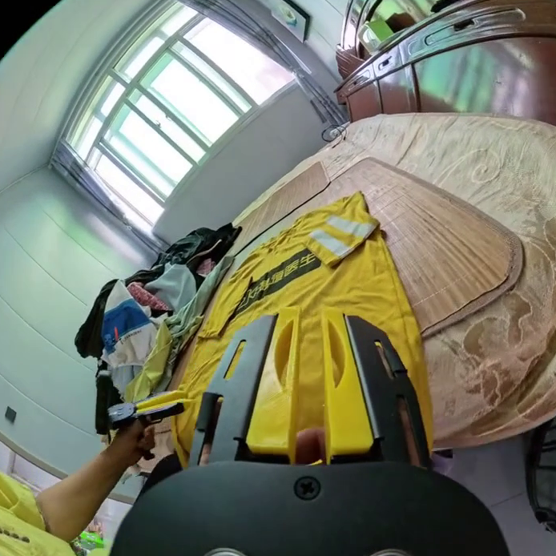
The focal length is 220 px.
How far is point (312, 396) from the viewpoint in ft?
0.81

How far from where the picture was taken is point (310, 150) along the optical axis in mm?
2143

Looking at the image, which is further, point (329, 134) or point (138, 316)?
point (329, 134)

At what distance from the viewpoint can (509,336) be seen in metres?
0.13

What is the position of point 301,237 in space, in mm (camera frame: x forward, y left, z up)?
(637, -66, 117)

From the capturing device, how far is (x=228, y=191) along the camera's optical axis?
251.2 cm

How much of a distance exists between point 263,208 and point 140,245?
7.857ft

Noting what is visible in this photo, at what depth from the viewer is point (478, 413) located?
14.3 cm

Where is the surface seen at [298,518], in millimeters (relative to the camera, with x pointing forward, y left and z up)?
(30, -2, -52)

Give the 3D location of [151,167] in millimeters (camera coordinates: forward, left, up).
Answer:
(2488, 1635, 1448)

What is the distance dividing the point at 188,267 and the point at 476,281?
3.711 ft

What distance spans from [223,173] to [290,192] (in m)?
1.58

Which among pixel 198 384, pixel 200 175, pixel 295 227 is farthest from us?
pixel 200 175

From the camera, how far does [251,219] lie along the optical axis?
55.45 inches

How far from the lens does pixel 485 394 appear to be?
0.14 meters

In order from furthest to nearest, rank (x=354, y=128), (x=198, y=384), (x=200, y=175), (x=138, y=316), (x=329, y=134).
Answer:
(x=200, y=175) → (x=329, y=134) → (x=354, y=128) → (x=138, y=316) → (x=198, y=384)

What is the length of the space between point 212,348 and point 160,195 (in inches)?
112.00

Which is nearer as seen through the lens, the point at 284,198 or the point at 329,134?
the point at 284,198

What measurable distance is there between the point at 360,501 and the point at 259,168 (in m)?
2.62

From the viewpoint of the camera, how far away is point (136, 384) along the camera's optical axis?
28.39 inches

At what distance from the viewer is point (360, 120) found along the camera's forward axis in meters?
1.14

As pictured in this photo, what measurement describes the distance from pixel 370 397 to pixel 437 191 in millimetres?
432

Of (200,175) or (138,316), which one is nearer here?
(138,316)
